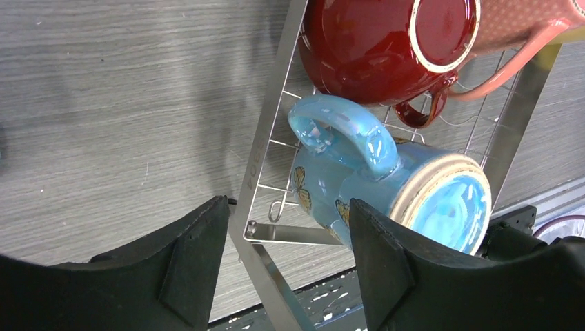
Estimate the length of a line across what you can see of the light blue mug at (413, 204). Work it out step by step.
Actual size ≈ 13.3 cm
Edge pixels: (299, 150), (482, 237)
Size in the image = √((482 − 299)² + (237 − 150)²) = 203 px
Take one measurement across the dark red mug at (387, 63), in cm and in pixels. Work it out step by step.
Actual size ≈ 10.3 cm
Edge pixels: (303, 63), (461, 63)
Size in the image = 461 − 303 = 158 px
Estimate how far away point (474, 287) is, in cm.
4.8
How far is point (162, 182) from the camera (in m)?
0.26
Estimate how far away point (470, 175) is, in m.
0.16
